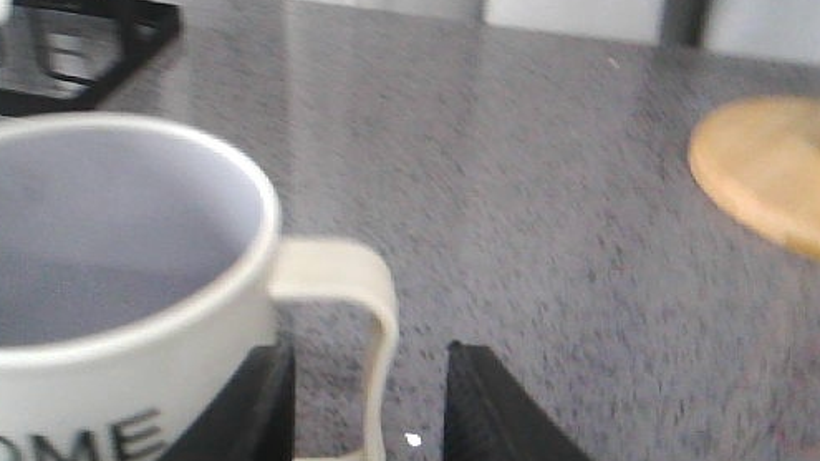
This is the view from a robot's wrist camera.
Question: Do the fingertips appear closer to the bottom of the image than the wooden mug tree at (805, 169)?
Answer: Yes.

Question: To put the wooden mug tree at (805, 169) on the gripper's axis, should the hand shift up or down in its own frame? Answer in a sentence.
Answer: It's down.

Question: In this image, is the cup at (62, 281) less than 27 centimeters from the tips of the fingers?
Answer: yes

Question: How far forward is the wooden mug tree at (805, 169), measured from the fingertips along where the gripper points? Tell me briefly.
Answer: Approximately 24.3 centimeters.

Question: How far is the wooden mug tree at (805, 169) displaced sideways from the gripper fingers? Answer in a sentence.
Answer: That's 18.5 centimeters right.

